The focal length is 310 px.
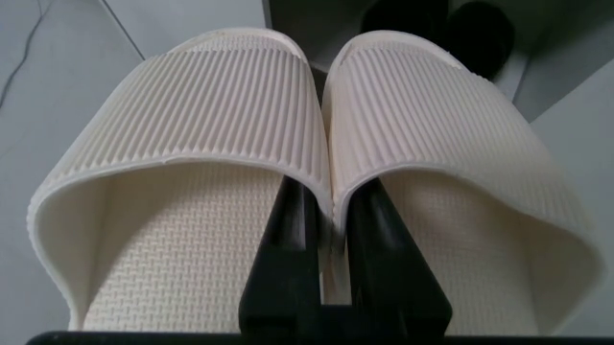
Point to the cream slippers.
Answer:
[221,105]

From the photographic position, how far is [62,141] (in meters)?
0.780

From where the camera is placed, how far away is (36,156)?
77.7 centimetres
